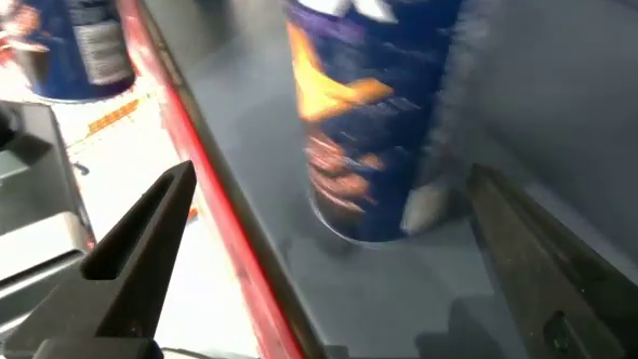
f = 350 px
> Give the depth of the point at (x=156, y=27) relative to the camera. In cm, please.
Approximately 30.0 cm.
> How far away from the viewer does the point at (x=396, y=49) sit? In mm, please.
I'd estimate 83 mm.
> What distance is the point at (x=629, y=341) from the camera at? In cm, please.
That's 6.4 cm.
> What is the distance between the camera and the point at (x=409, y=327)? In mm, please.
I'd say 153 mm.
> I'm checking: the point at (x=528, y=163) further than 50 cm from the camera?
no
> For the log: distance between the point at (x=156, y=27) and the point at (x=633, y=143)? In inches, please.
approx 13.6 in
